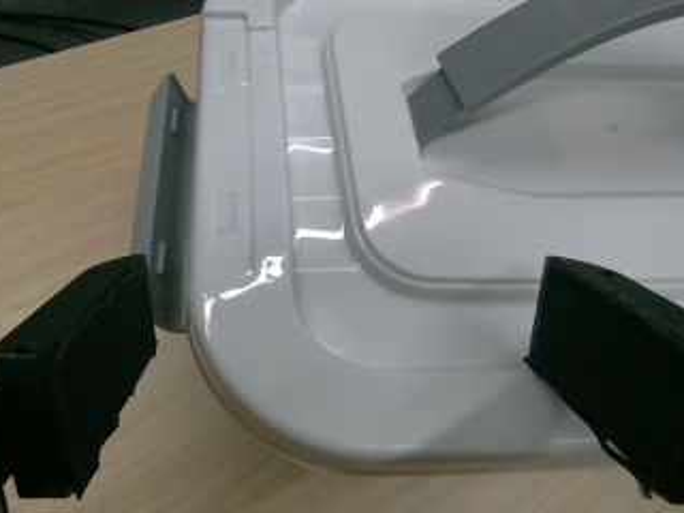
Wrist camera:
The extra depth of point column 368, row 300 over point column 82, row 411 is 37 mm.
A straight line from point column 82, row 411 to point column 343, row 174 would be 76 mm long.
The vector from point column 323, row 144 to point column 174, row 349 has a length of 146 mm.
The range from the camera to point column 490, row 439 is 84 mm.
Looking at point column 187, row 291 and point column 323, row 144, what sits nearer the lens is point column 187, row 291.
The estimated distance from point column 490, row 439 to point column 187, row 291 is 62 mm.
